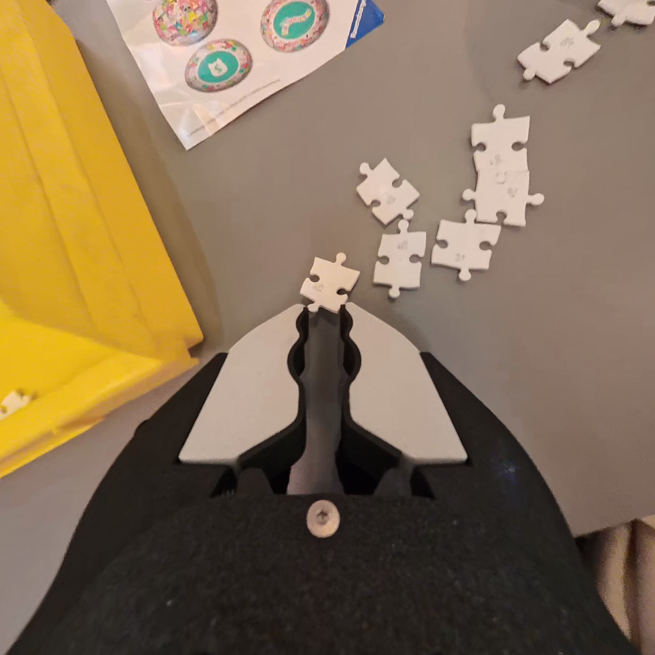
### distance from the spot at pixel (413, 357) to the spot at pixel (89, 481), in cm? A rough figure will do.
21 cm

### From the camera, how far is the spot at pixel (78, 77), in cm? A rough figure will do.
18 cm

### Which one is more distant from the lens: the spot at pixel (14, 351) or the spot at pixel (529, 289)?
The spot at pixel (14, 351)

### Going by depth from the camera, is the spot at pixel (43, 421) the nearer one relative to the spot at pixel (89, 481)? (Y/N)
Y

### In this photo, does the spot at pixel (413, 357) lie less than 5.7 cm from the point the shot was taken from? (Y/N)
N

### Measure how far the spot at pixel (529, 289) and the spot at pixel (14, 351) are from each other. Use cm. A rough figure will do.
32 cm

### If I'm looking through this camera, how far away is the spot at pixel (586, 292), in cm? A rough figure will do.
14 cm

